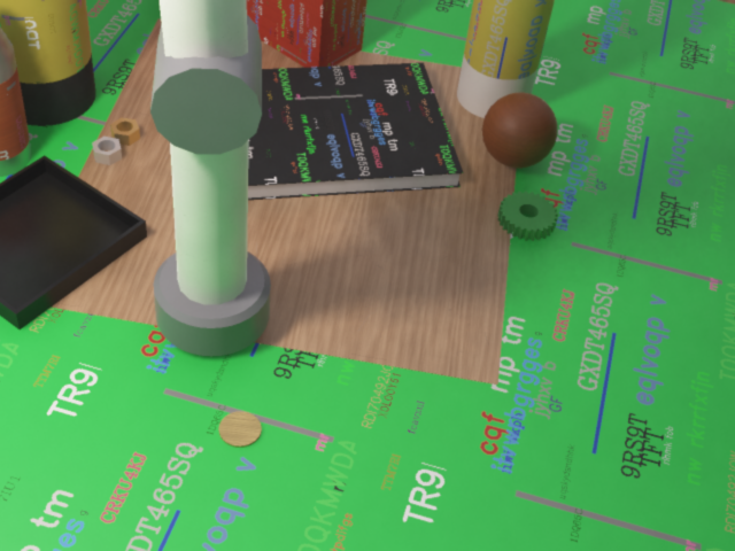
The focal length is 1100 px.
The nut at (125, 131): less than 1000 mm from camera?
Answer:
Yes.
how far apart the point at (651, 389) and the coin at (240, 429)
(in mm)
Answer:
~264 mm.
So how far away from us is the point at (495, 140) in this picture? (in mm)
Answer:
~817 mm.
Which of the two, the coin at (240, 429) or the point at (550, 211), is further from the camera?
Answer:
The point at (550, 211).
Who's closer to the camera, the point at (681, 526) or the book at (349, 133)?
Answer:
The point at (681, 526).
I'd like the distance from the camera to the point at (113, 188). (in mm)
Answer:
~792 mm.
